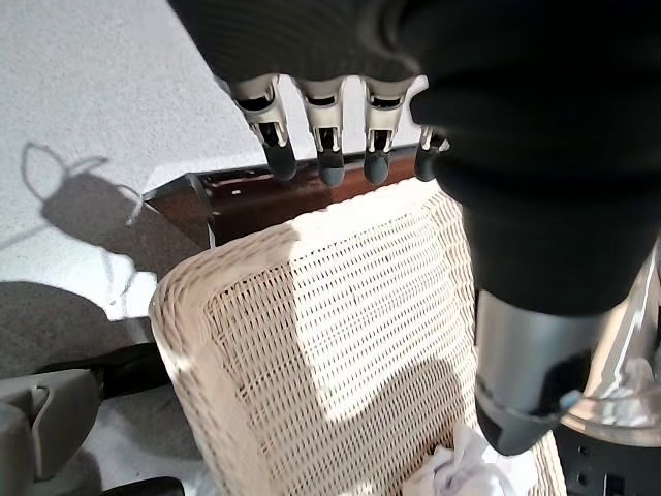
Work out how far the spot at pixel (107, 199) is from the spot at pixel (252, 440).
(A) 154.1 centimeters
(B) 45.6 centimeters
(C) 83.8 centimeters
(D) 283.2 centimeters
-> B
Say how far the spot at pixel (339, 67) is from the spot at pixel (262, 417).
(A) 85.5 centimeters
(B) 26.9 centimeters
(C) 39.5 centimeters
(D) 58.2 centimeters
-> B
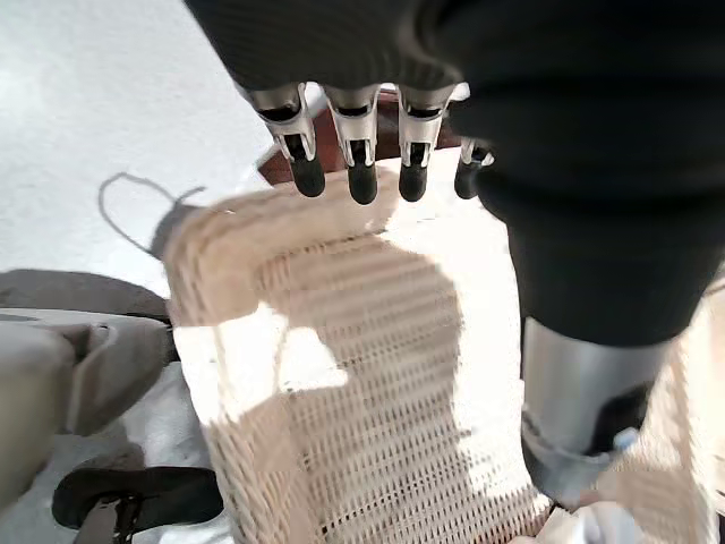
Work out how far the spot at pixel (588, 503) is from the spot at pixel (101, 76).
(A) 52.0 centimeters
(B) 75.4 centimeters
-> B
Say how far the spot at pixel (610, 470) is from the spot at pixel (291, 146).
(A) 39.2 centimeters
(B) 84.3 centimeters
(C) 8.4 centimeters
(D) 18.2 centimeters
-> A
